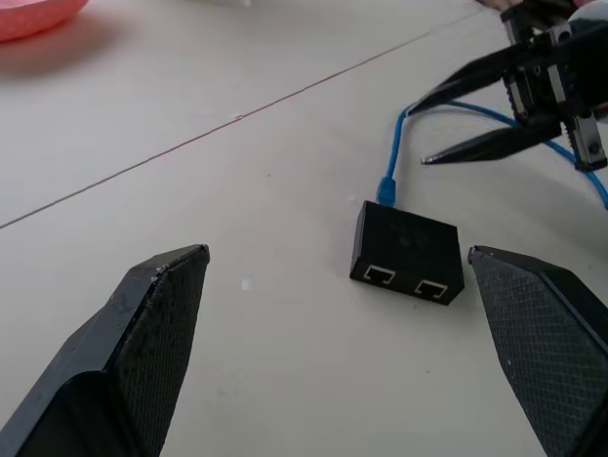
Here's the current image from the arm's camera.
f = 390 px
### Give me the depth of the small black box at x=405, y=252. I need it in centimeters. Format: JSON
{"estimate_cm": 19.5}

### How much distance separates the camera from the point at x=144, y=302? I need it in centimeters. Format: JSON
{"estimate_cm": 6.7}

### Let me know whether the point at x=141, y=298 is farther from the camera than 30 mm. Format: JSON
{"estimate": true}

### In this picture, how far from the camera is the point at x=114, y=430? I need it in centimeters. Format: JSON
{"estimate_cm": 6.0}

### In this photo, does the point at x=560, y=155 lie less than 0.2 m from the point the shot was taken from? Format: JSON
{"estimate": false}

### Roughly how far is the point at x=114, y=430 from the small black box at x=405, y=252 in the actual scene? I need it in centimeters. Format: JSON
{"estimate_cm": 15.9}

